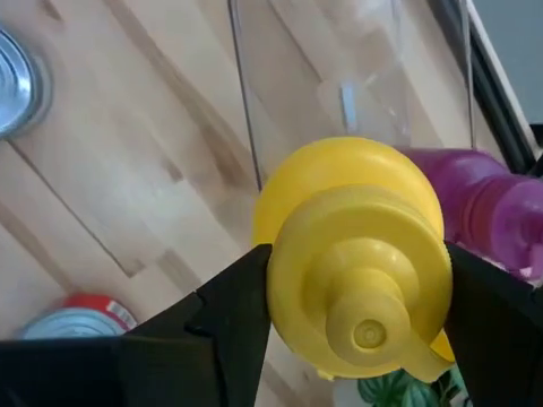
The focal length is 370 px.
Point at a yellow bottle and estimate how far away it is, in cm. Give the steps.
Position in the image: (348, 222)
Endpoints: (270, 261), (448, 258)
Apparent size = √((448 − 270)² + (261 − 258)²) = 178 px
Real size ≈ 4.2 cm
Depth = focal length × real size ÷ apparent size = 370 × 4.2 ÷ 178 = 8.7 cm
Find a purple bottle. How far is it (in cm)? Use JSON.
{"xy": [505, 221], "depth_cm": 18.1}
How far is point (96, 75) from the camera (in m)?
0.284
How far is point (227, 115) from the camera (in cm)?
31.4
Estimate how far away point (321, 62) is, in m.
0.327
